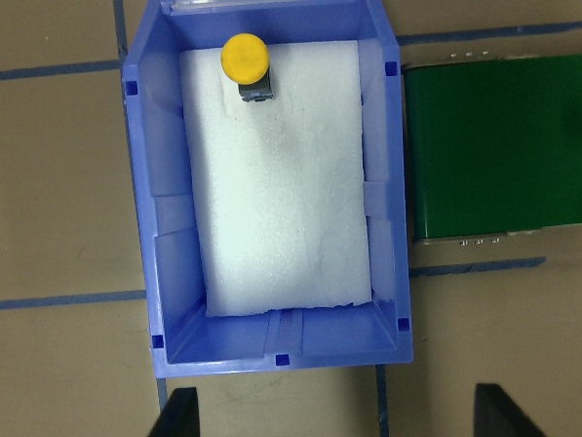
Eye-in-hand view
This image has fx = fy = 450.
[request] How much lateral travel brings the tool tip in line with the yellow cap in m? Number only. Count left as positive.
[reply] 0.06
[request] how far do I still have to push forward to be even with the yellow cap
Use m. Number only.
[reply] 0.21
